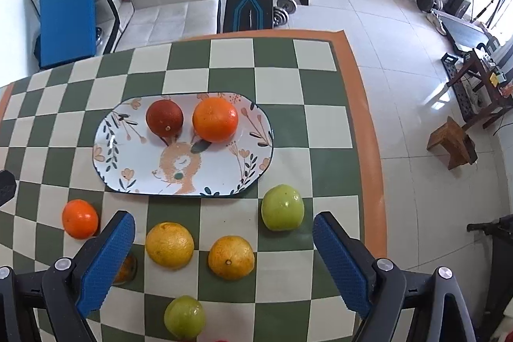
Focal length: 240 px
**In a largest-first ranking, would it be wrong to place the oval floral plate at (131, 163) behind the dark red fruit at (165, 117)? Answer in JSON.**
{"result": "yes"}

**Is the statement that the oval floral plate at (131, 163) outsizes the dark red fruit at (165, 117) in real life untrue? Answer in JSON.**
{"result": "no"}

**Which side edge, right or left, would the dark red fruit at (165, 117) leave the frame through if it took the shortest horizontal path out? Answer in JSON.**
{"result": "left"}

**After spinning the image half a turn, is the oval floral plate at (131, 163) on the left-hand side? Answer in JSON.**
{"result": "no"}

